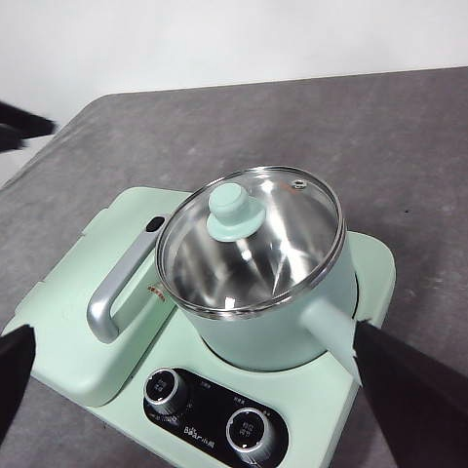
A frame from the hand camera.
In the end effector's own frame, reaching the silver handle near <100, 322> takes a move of 84mm to the left, 147mm down and 237mm forward.
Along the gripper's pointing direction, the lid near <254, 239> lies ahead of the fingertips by 215mm.
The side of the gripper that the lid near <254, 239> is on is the right.
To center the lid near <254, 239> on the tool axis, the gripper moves 47mm to the right and 57mm down.
